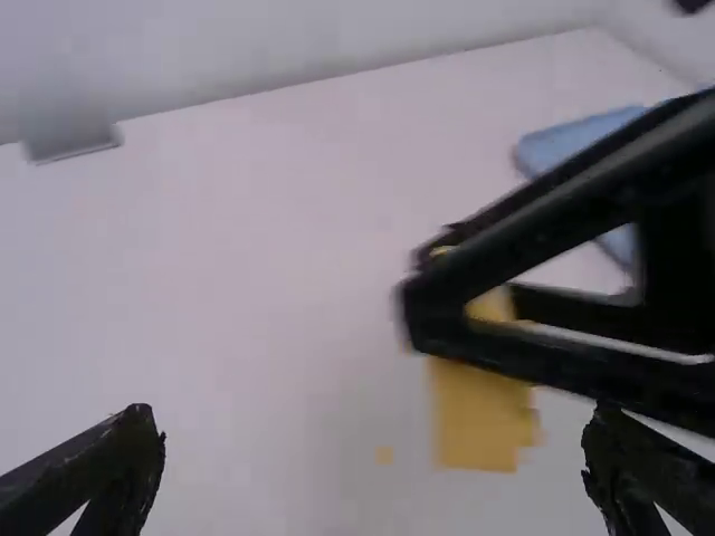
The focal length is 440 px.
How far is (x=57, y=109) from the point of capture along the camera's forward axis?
14.07 inches

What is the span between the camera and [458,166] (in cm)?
42.9

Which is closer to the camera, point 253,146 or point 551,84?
point 253,146

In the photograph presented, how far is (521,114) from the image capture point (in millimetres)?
514

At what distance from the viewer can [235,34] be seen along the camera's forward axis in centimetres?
40.2

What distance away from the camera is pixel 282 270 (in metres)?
0.32

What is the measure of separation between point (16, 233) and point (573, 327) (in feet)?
1.11

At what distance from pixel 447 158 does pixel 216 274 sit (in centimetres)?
25.4

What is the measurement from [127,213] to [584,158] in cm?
30.7

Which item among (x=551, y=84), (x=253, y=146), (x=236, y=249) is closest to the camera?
(x=236, y=249)

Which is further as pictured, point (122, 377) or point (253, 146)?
point (253, 146)

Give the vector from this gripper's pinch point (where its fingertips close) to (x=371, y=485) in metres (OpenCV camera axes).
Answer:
(0.002, 0.085, 0.149)

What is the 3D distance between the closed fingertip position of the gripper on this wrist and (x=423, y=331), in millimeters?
25

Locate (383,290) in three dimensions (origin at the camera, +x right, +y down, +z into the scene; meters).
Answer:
(0.012, 0.014, 0.323)

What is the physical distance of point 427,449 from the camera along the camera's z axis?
262 millimetres

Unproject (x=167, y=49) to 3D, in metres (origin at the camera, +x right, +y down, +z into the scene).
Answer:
(-0.174, -0.194, 0.376)

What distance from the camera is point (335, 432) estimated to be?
257 mm

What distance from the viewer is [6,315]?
0.837 ft

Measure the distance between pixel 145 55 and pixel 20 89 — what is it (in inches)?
3.80

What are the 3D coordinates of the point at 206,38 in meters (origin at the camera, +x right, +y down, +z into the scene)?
(-0.145, -0.211, 0.389)

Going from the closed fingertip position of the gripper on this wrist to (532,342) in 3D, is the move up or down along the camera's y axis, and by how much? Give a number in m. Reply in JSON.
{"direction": "up", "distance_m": 0.021}

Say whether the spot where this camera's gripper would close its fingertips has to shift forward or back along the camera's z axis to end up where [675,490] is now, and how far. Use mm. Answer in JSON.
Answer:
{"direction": "back", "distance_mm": 27}

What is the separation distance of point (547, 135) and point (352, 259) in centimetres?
30.1

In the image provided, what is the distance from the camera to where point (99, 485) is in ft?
0.24

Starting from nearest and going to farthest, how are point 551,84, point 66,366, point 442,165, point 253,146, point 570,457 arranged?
point 66,366
point 570,457
point 253,146
point 442,165
point 551,84

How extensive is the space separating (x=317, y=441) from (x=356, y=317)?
8.8cm

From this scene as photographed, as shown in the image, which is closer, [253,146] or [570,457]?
[570,457]
